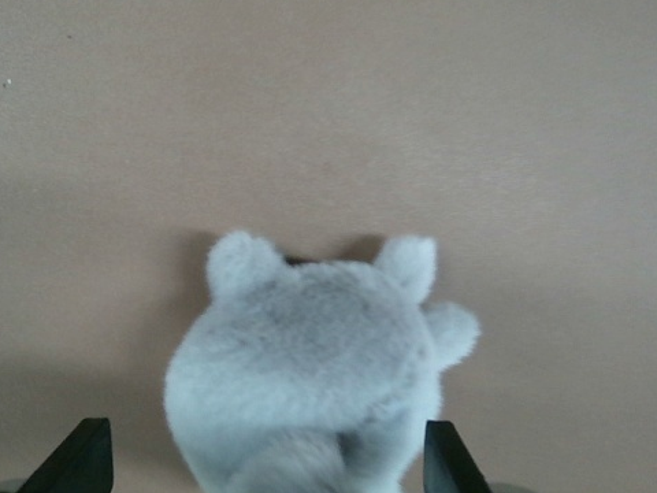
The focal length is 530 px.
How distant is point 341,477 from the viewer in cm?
12.1

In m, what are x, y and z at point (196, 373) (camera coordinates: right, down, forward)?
(-0.035, 0.034, 0.140)

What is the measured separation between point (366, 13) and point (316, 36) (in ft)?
0.070

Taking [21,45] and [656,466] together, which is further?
[656,466]

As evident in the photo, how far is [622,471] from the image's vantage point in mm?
251

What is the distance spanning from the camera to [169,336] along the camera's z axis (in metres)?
0.191

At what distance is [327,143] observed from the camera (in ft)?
0.654

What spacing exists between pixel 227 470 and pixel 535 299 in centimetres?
15.4

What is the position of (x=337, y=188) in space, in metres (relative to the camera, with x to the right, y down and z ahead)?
(0.003, -0.022, 0.202)

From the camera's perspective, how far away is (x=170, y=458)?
19.5 cm

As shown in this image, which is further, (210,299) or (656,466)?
(656,466)

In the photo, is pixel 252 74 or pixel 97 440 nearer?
pixel 97 440

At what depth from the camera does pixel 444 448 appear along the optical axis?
0.133m

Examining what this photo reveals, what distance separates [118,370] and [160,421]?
0.081ft

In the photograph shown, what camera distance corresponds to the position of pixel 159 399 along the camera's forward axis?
19.2 centimetres

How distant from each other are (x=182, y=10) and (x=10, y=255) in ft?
0.339

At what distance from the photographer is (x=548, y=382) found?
0.235 metres

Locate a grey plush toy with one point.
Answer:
(311,374)
